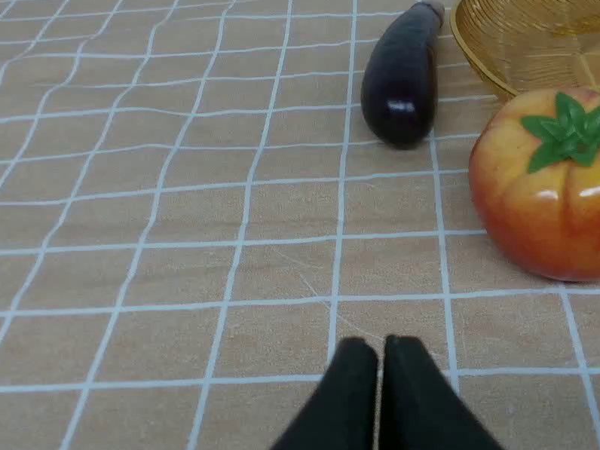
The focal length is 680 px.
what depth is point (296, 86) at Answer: 43.6 cm.
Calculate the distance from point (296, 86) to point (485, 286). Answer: 20.5 cm.
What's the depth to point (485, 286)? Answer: 28.6 cm.
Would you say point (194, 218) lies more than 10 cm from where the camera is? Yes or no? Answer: Yes.
